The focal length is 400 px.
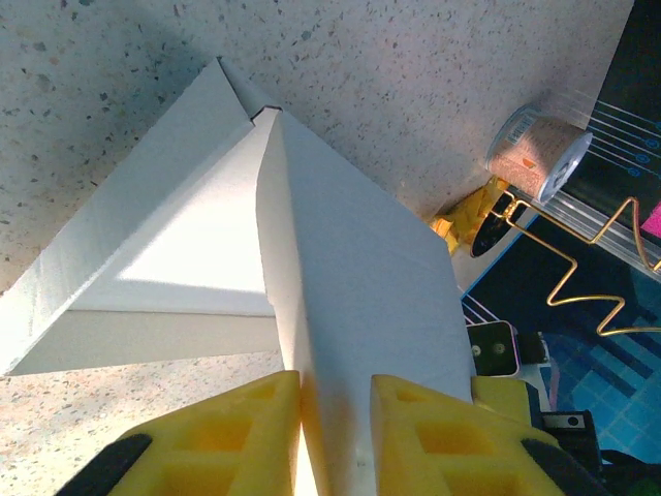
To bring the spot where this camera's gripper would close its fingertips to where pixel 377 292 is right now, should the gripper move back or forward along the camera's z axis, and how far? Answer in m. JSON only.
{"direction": "forward", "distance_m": 0.049}

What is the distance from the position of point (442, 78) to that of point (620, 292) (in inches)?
26.25

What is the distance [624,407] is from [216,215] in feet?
2.524

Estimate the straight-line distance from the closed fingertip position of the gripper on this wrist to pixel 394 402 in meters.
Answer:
0.023

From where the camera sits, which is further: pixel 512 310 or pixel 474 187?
pixel 512 310

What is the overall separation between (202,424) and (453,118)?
0.294 metres

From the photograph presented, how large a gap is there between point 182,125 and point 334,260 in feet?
0.225

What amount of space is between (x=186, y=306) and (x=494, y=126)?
309mm

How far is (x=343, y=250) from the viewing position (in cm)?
12.8

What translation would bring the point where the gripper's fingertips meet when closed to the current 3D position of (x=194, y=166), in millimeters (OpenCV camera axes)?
(-42, -59, 28)

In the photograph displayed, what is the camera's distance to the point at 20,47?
11.2 centimetres

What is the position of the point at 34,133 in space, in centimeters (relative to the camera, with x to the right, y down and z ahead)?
(-9.5, -3.6, 12.7)

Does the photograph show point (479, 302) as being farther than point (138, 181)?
Yes

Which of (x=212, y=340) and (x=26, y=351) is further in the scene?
(x=212, y=340)

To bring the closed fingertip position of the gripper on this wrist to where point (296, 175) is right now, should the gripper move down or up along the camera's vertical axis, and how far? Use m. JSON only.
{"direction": "up", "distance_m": 0.055}

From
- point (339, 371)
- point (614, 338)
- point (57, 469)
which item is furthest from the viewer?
point (614, 338)

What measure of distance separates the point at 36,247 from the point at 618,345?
83.3cm

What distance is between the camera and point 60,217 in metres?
0.149

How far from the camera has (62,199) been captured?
5.74 inches

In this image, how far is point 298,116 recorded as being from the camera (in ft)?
0.653

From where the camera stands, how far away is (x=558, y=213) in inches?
30.93

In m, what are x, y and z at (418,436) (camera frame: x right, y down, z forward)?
(0.015, 0.032, 0.068)

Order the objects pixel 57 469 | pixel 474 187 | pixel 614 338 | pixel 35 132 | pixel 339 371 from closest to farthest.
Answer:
1. pixel 339 371
2. pixel 35 132
3. pixel 57 469
4. pixel 474 187
5. pixel 614 338

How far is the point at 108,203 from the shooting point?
0.451ft

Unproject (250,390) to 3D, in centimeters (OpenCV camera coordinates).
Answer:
(-1.6, 2.8, 8.0)

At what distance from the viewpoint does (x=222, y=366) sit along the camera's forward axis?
0.301m

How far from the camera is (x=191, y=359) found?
0.873 ft
